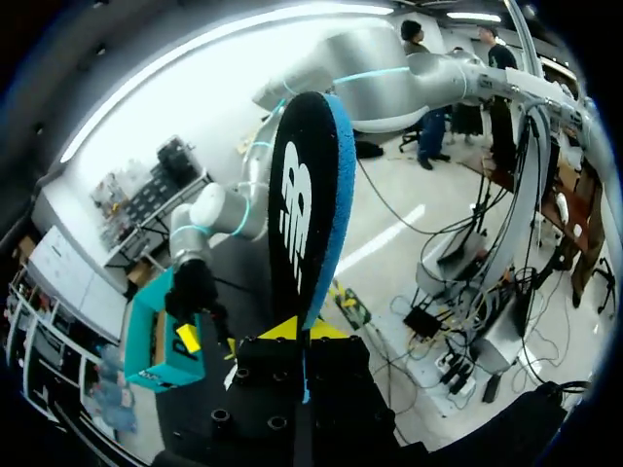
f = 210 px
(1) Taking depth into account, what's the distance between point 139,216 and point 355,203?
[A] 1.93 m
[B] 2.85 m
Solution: [B]
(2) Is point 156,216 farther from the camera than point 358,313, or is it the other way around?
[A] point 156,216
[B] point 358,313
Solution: [A]
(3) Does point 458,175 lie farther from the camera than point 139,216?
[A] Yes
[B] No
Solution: [B]
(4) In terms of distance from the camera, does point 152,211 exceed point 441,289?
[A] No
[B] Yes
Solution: [B]
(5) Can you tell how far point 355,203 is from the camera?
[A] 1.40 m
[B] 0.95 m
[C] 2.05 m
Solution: [C]
